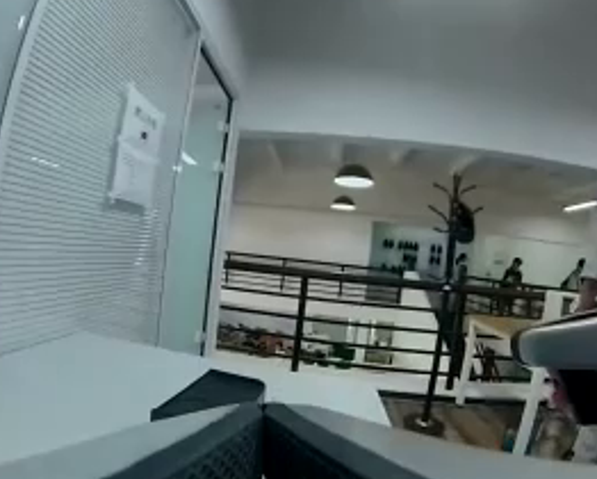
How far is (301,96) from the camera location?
288.0 cm

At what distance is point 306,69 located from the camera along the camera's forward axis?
9.418ft

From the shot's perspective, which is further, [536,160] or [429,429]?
[536,160]

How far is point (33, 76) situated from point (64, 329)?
81.7 cm

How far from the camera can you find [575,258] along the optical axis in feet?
14.267

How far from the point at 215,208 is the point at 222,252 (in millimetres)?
364

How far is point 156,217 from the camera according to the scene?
1.622m

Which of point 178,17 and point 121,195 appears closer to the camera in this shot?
point 121,195

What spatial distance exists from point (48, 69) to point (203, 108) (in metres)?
1.473

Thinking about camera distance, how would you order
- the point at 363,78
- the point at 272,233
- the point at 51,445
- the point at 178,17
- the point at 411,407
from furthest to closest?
the point at 272,233
the point at 363,78
the point at 411,407
the point at 178,17
the point at 51,445

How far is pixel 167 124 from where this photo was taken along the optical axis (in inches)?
63.41

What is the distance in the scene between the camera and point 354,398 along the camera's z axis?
2.913ft

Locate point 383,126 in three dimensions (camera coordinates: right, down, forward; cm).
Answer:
(73.3, -95.1, 282.5)

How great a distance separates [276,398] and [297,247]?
3643 millimetres

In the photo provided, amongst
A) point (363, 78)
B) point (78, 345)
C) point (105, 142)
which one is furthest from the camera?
point (363, 78)

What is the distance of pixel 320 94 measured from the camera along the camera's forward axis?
9.413 ft

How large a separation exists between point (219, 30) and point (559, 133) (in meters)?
3.000

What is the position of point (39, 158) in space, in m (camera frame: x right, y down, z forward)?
(-0.742, -0.238, 0.817)

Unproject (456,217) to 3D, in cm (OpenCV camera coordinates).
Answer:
(109.4, -14.7, 230.0)

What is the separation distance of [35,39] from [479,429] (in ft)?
10.385

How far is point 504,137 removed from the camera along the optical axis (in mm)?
2741

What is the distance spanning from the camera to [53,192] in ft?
2.938

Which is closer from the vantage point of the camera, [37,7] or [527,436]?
[37,7]
